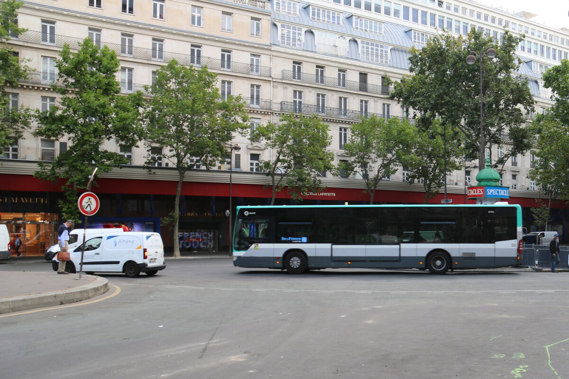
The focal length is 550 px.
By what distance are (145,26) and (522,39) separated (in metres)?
26.5

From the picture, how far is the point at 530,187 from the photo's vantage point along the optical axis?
2355 inches

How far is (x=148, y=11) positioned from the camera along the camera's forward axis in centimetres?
4200

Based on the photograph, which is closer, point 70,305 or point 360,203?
point 70,305

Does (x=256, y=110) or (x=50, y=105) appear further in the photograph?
(x=256, y=110)

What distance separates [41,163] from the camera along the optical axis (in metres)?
34.9

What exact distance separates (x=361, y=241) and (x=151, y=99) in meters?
21.6

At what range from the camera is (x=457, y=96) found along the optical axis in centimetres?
3700

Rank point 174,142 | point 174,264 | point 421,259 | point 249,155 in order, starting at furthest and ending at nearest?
point 249,155
point 174,142
point 174,264
point 421,259

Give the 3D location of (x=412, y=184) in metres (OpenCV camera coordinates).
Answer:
(11.83, -0.46, 51.28)

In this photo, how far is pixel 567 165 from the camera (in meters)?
47.7

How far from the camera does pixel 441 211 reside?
72.2ft

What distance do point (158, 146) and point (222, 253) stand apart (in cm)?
993

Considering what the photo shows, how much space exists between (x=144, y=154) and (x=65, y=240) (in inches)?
920

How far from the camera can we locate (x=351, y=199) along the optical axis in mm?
48125

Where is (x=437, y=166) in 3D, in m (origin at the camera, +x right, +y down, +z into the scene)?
(13.55, -1.99, 48.91)

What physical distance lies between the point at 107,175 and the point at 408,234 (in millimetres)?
24326

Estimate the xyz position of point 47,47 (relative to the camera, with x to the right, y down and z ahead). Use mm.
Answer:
(-16352, -9785, 38156)

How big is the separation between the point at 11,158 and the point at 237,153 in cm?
1625

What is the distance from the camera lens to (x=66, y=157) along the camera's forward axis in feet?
115

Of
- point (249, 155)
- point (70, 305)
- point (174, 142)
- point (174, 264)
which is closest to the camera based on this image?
point (70, 305)

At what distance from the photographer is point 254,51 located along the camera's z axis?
1806 inches

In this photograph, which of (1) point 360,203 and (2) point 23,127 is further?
(1) point 360,203
